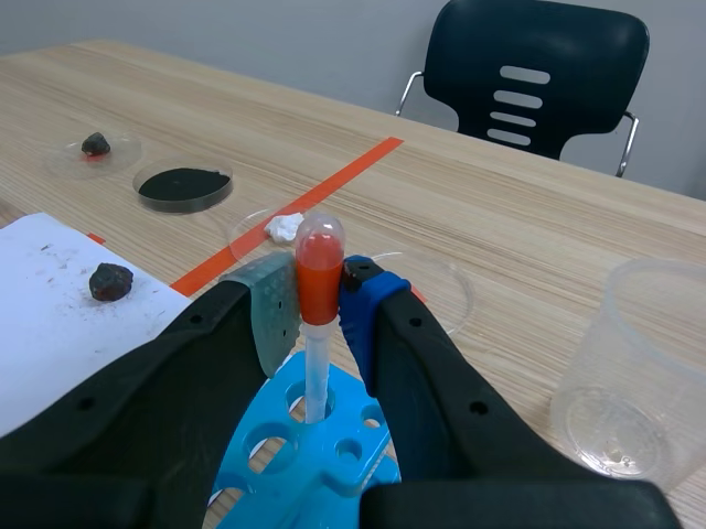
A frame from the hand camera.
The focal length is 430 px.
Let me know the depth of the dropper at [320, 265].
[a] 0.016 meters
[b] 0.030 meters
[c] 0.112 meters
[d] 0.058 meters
[c] 0.112 meters
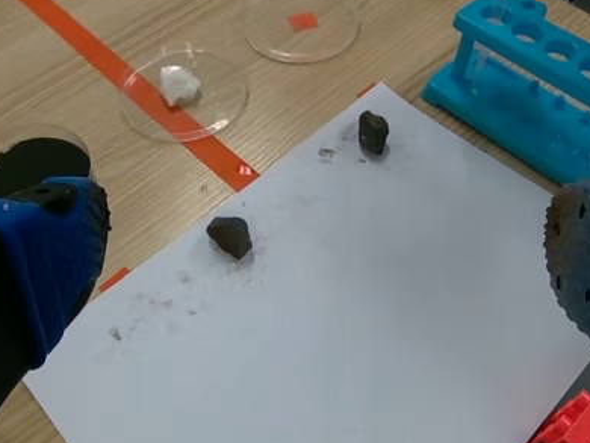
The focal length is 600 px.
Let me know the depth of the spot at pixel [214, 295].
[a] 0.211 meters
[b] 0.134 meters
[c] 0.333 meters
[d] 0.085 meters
[c] 0.333 meters
